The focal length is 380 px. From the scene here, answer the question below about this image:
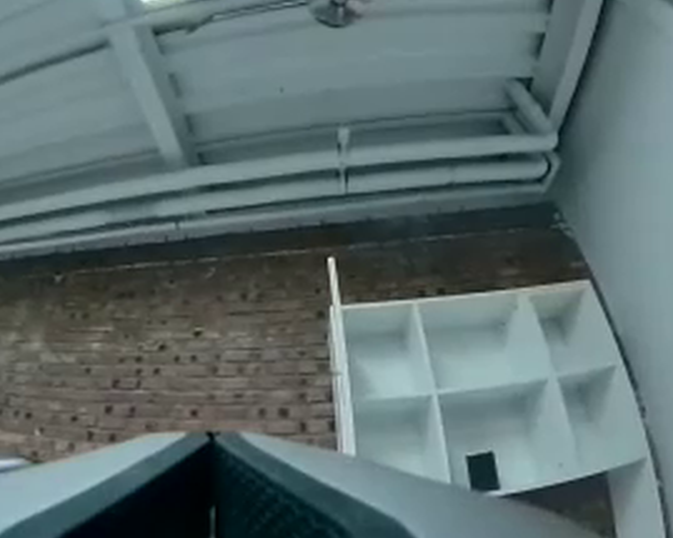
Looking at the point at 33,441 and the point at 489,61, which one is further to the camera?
the point at 489,61

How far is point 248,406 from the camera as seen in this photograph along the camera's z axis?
1413 mm

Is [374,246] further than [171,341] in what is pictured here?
Yes

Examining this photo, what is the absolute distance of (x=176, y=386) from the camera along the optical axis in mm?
1436

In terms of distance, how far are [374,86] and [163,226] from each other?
1226mm

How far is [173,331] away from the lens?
5.171ft

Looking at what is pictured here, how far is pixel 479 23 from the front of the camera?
1516 millimetres

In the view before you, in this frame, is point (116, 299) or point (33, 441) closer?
point (33, 441)

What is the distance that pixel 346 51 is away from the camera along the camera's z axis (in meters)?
1.55

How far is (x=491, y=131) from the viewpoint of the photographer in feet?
6.46

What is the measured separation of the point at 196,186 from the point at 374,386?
1184mm

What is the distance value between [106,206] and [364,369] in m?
1.43

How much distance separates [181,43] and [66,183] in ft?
3.63

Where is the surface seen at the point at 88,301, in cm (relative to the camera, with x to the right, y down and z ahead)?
(-123.9, 18.1, 163.8)

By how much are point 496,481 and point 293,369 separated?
0.82 m

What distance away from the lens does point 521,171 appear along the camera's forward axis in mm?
1720

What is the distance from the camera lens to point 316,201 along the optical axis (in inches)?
70.00

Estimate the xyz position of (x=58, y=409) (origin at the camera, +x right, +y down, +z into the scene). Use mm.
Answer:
(-1189, 656, 1325)

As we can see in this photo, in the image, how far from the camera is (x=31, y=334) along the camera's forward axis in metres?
1.51

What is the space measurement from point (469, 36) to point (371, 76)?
1.563 feet

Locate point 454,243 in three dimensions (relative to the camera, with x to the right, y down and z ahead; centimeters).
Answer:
(56.5, -11.6, 186.0)
